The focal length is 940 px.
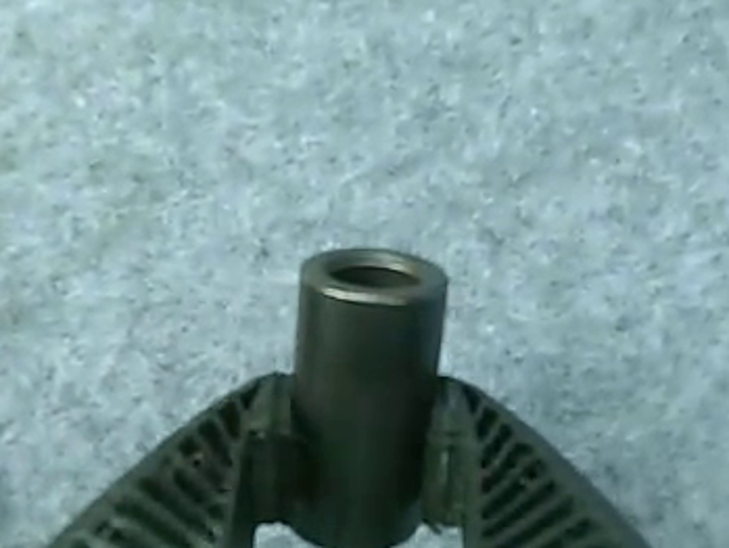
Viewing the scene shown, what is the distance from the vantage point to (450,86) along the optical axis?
15.5cm

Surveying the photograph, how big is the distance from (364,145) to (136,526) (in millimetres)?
79

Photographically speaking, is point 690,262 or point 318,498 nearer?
point 318,498

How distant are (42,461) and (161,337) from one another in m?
0.03

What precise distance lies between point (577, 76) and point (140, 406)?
9.0 cm

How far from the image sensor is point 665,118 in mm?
151

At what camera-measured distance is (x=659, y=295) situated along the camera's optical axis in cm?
15.0

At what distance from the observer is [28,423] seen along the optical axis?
6.35 inches

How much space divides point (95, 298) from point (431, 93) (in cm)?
6.6

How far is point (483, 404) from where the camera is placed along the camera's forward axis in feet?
0.39

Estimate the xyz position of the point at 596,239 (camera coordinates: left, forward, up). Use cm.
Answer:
(-3.8, 15.2, 0.6)

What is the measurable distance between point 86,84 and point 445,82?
0.201 ft

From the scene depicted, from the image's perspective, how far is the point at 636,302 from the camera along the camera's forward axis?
0.15 meters

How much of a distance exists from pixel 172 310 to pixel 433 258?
0.04 metres

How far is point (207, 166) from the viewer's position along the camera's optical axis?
159 mm

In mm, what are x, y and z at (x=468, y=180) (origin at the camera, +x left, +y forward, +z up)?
(-17, 154, 15)

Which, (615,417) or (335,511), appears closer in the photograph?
(335,511)

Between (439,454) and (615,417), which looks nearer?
(439,454)

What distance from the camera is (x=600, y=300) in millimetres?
151

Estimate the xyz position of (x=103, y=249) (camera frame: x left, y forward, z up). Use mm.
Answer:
(44, 161, 4)

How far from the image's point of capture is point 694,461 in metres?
0.15
